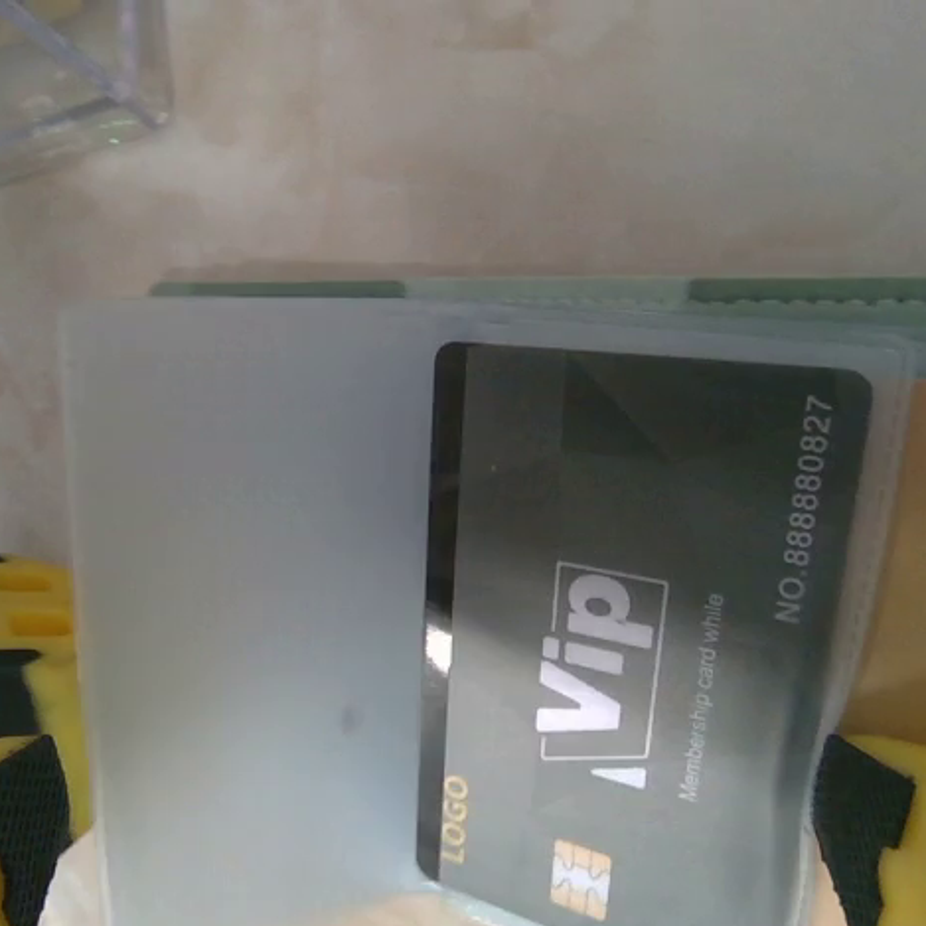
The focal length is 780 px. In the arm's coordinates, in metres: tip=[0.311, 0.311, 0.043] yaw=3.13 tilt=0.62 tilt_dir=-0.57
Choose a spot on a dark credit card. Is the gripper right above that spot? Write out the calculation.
Dark credit card: at (640, 524)
Where the gripper would land: (517, 710)
Offset right in the image ≈ 0.019 m
Offset up in the image ≈ 0.030 m
Image right, in the arm's axes = (cos(yaw), sin(yaw)) = (cos(3.13), sin(3.13)) = (-1.000, 0.012)
Image up, in the arm's axes = (-sin(yaw), cos(yaw)) = (-0.012, -1.000)
Move = offset right · image right + offset up · image up = 0.019 · (-1.000, 0.012) + 0.030 · (-0.012, -1.000) = (-0.019, -0.030) m
Goal = tip + move = (0.311, 0.311) + (-0.019, -0.030) = (0.292, 0.281) m
Distance to move = √((-0.019)² + (-0.030)²) = 0.036 m
Lined up (within 0.02 m)? 0.036 ≥ 0.02, so no
